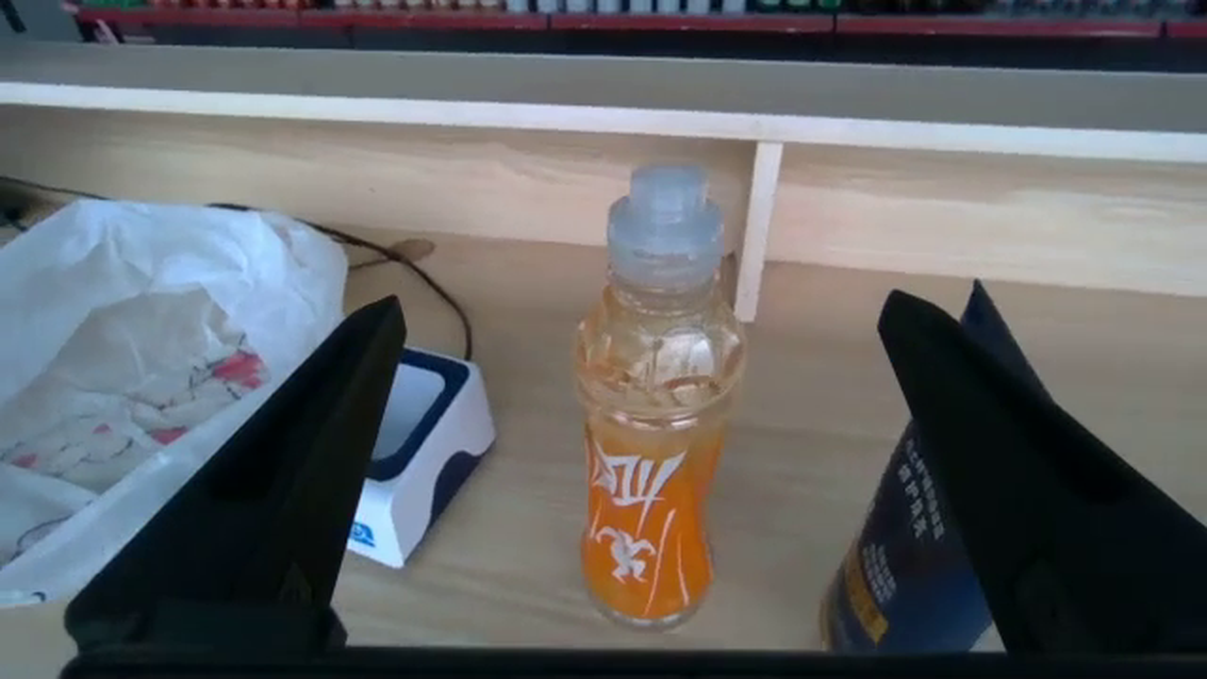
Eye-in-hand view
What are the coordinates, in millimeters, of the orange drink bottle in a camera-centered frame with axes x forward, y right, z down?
(245, 23, 53)
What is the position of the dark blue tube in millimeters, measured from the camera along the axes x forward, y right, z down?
(222, 115, 80)
